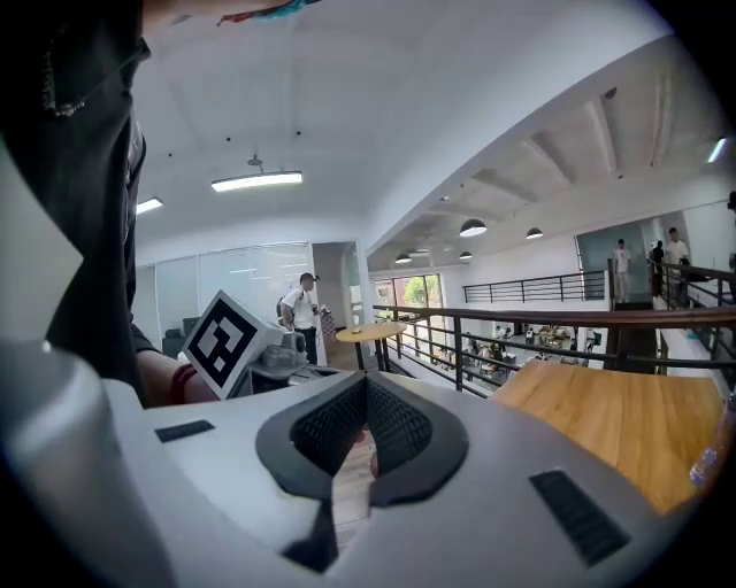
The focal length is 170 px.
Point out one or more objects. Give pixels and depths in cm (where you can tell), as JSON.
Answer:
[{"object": "railing", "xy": [541, 317]}, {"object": "small round table", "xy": [366, 332], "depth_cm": 220.9}]

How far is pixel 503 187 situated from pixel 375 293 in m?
4.91

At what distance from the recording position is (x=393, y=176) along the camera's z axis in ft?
7.08

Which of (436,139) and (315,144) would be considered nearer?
(436,139)

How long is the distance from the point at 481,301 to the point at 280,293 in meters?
6.67

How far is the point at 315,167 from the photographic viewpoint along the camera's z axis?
2.68 metres

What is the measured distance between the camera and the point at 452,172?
1212 millimetres

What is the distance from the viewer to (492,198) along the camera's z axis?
401.6 cm

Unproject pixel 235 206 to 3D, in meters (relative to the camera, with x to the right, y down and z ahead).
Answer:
(-2.590, -1.646, 2.671)

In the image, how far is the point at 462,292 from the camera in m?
6.42

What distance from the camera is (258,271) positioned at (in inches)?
111.52

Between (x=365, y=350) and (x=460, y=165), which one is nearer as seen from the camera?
(x=460, y=165)

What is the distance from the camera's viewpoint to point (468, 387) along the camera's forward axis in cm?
139.5

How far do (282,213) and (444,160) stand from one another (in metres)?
2.90

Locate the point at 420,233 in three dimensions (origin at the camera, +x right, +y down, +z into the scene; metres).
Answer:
(1.723, -1.937, 5.568)

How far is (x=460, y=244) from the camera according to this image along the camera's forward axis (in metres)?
5.85

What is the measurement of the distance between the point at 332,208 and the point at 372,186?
890mm

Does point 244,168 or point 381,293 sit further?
point 381,293
